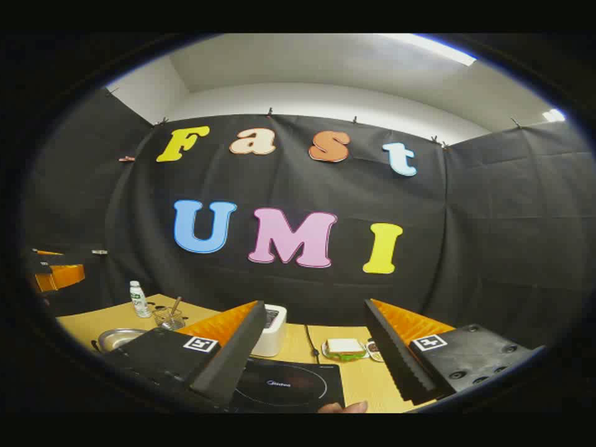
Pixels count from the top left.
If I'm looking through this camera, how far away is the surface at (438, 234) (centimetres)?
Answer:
71.8
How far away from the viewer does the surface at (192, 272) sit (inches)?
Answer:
29.7
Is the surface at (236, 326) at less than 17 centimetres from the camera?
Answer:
yep
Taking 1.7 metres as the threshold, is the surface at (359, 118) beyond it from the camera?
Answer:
nope
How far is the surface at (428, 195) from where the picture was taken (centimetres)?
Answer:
73.9
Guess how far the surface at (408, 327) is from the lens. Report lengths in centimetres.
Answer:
7.8
